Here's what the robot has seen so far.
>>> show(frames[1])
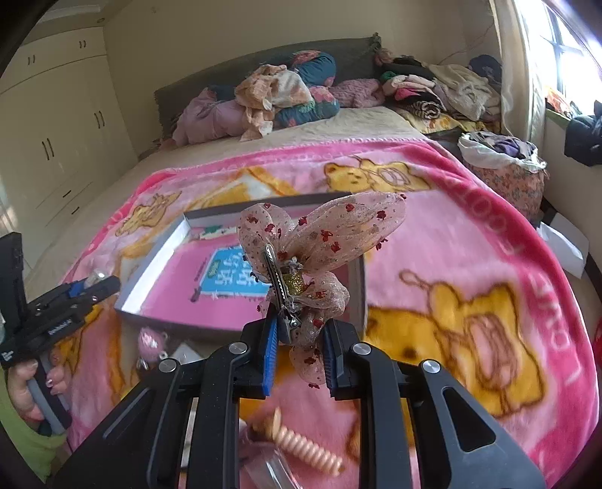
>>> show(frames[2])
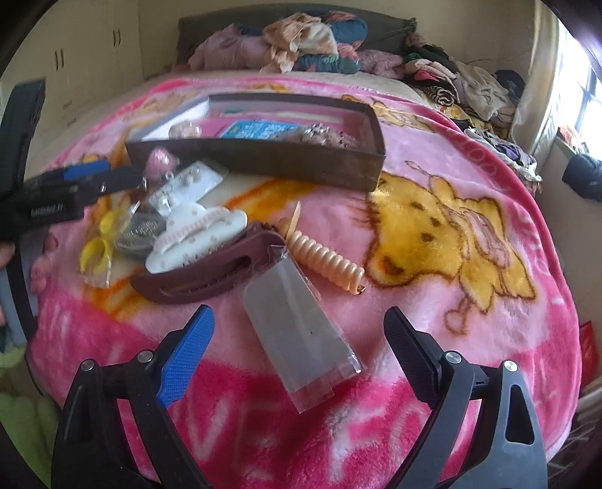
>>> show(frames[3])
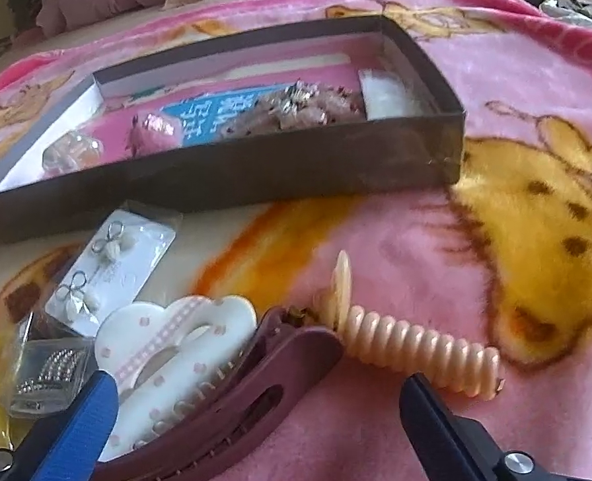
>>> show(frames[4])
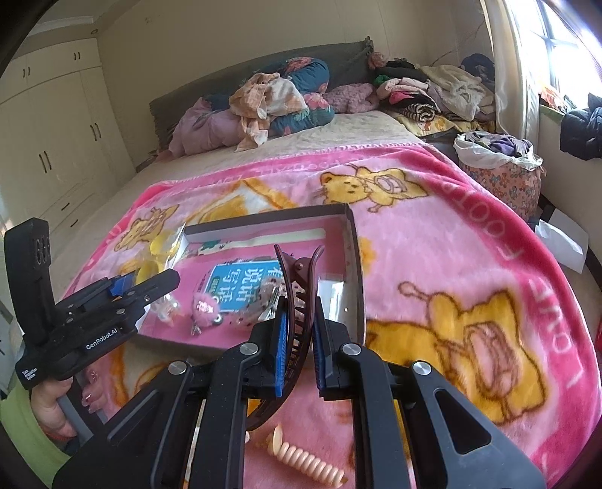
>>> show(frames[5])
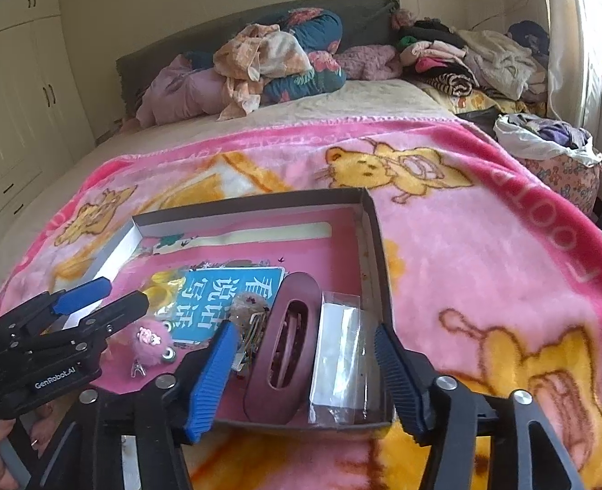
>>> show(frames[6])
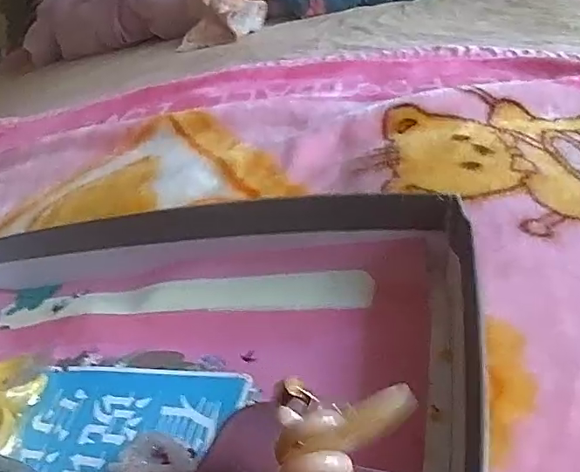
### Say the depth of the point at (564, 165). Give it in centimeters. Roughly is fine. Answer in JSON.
{"answer_cm": 31}

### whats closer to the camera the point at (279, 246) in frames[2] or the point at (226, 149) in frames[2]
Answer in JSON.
{"answer": "point at (279, 246) in frames[2]"}

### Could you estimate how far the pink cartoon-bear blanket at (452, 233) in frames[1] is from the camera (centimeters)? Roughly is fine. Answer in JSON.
{"answer_cm": 27}

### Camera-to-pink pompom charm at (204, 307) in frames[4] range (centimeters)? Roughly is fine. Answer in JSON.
{"answer_cm": 23}

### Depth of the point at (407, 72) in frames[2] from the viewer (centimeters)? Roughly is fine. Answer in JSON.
{"answer_cm": 114}

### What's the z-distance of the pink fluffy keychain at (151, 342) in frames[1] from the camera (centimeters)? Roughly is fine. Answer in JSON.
{"answer_cm": 19}

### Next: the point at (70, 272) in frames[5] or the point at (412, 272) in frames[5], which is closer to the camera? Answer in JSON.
{"answer": "point at (412, 272) in frames[5]"}

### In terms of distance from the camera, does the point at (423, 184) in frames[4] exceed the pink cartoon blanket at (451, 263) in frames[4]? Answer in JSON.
{"answer": true}

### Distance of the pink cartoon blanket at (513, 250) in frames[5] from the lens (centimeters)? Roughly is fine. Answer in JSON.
{"answer_cm": 22}

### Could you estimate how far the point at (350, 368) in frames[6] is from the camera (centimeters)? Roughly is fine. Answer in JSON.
{"answer_cm": 20}

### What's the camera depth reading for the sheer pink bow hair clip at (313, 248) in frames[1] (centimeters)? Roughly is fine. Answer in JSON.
{"answer_cm": 11}

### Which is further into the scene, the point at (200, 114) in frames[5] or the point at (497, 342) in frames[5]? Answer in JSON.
{"answer": "point at (200, 114) in frames[5]"}

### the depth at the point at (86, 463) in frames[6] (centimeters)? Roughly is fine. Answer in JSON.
{"answer_cm": 18}

